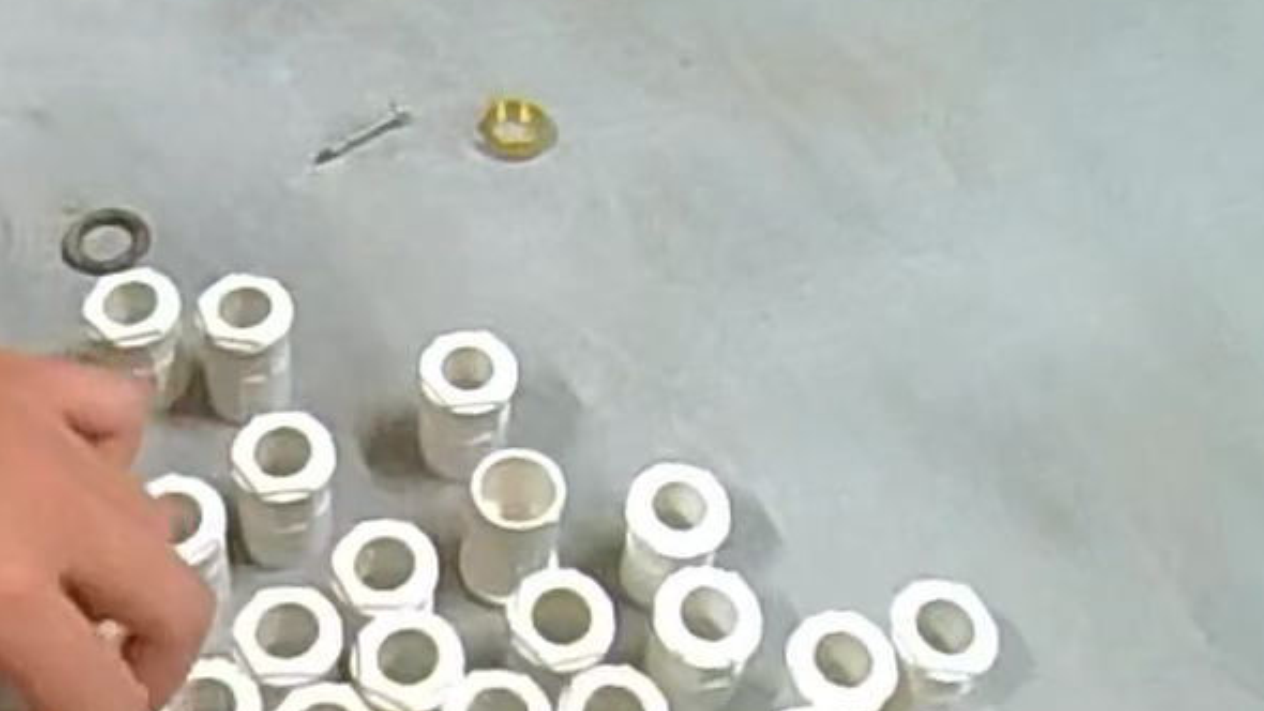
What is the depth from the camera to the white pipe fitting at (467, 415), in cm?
46.2
